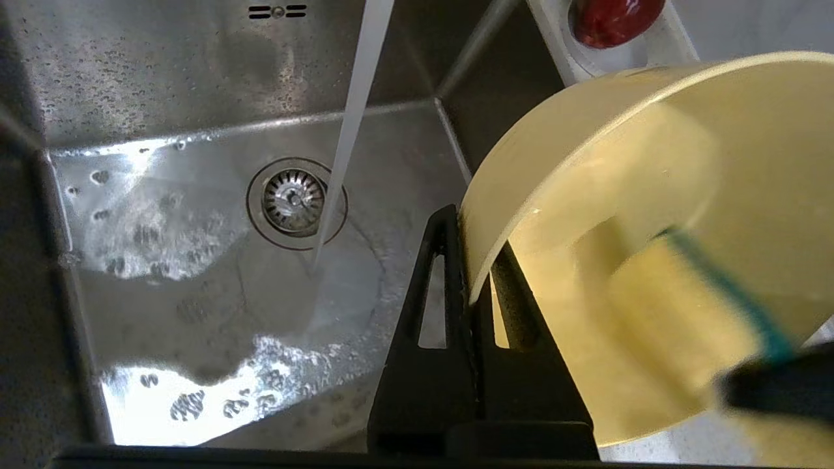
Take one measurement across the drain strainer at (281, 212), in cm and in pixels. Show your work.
Actual size ≈ 11.0 cm
Endpoints: (273, 243), (298, 158)
Size in pixels = √((298 - 273)² + (243 - 158)²) = 89 px
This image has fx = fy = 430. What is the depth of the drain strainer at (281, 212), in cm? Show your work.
Distance = focal length · actual size / size in pixels = 430 · 11.0 / 89 = 53.1 cm
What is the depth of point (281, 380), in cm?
44.6
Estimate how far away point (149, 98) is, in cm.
41.5
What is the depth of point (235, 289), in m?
0.458
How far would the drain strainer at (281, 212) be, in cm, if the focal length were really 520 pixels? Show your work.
Distance = focal length · actual size / size in pixels = 520 · 11.0 / 89 = 64.3 cm
